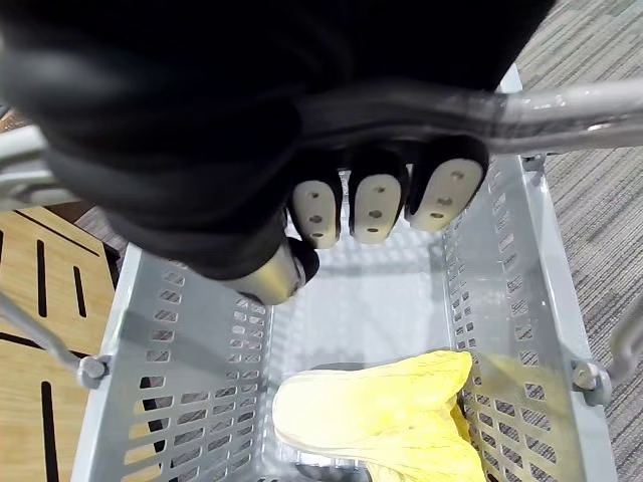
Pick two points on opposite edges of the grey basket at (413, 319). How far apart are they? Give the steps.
Actual span ≈ 22.8 cm
Edge pixels: (110, 319), (580, 319)
Span in the image = 580 − 110 = 470 px
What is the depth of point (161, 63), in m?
0.042
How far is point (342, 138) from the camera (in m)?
0.072
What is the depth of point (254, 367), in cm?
31.4
